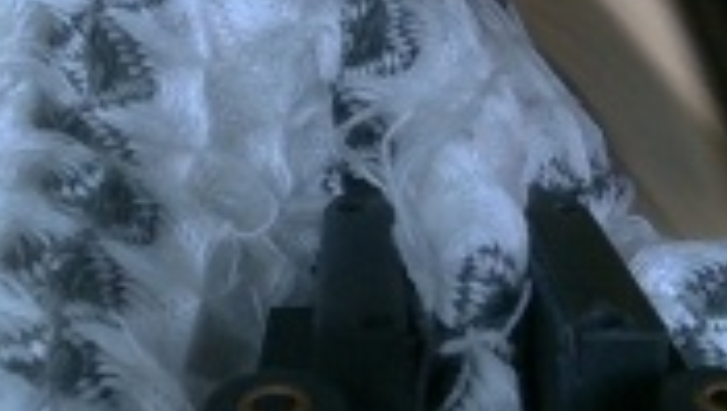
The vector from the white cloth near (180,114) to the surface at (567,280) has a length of 1.7 inches.
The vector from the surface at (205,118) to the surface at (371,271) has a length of 1.1 inches.
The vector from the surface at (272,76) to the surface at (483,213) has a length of 1.1 inches.
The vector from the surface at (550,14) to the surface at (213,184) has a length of 4.3 inches.
